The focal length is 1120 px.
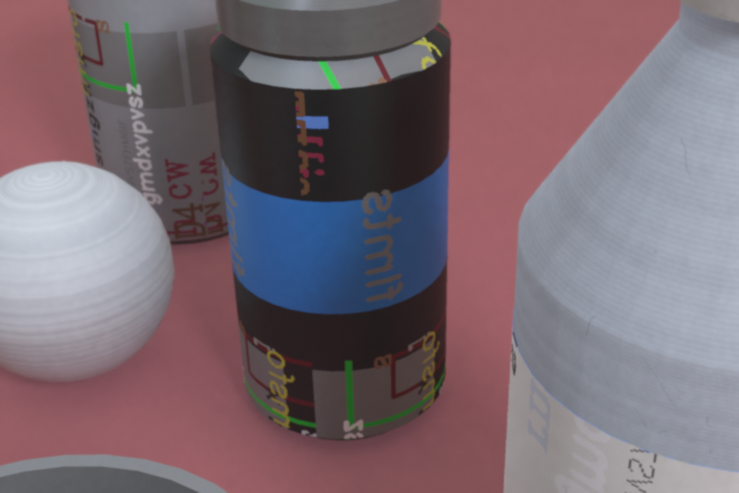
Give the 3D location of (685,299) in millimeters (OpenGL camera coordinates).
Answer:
(43, -7, -152)

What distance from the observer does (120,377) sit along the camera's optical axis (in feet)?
1.15

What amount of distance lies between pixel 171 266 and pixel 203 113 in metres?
0.07

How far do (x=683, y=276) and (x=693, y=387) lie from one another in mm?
15

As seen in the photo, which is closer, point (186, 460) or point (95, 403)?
point (186, 460)

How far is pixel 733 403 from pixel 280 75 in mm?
143

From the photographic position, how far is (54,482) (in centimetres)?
19.7

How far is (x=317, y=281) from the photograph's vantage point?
0.29 m

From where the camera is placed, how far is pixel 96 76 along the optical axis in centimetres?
38.5

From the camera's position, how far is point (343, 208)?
275 millimetres

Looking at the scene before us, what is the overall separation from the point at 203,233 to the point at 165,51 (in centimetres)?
7.2

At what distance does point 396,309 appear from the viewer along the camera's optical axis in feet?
0.97

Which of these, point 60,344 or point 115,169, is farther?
point 115,169

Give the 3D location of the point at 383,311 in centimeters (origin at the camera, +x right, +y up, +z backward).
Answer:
(0.4, -1.7, -29.4)

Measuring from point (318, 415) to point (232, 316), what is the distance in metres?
0.08

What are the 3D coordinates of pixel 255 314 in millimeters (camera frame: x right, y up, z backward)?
(-31, -19, -304)

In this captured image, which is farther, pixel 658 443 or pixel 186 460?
pixel 186 460

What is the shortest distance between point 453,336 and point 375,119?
11.9 centimetres

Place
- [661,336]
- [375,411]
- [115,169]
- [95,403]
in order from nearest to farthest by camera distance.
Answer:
[661,336]
[375,411]
[95,403]
[115,169]

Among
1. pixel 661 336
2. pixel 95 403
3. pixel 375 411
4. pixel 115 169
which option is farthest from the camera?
pixel 115 169

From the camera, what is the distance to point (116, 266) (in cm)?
31.5

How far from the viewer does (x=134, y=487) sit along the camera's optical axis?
19.6 cm

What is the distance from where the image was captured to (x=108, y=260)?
31.4 cm
